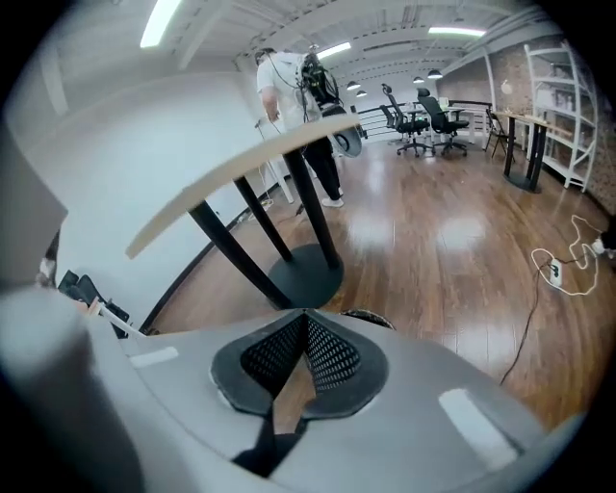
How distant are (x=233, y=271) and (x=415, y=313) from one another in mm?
1346

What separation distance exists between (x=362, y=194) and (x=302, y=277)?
3.522ft

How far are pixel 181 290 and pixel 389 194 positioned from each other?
8.063 feet

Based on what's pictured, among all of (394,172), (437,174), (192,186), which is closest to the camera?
(192,186)

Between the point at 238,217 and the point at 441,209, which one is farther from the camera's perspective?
the point at 238,217

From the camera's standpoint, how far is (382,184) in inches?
55.46

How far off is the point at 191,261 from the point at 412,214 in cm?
241.3

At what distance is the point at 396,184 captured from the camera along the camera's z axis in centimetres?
132.3

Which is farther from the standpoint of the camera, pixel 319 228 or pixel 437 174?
pixel 437 174

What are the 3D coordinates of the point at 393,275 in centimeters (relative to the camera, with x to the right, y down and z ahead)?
(42.7, 16.9, 67.3)

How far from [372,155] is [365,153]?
1.015 ft

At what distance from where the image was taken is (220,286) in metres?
1.116

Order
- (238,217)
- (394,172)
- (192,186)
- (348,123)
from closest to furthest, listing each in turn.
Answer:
(192,186), (348,123), (394,172), (238,217)

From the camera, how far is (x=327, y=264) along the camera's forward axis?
0.789 meters

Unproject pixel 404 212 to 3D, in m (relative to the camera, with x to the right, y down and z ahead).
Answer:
(0.725, -0.233, 0.980)

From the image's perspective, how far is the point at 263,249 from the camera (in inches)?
50.29

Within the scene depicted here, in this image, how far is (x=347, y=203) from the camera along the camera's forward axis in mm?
1346

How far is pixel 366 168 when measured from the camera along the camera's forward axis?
76.37 inches

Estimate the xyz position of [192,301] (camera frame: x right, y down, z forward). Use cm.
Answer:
(-109.8, 55.6, 109.1)

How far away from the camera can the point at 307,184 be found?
49.8cm

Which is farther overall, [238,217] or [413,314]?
[238,217]

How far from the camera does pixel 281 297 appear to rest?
0.643 metres

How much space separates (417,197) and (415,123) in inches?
66.31
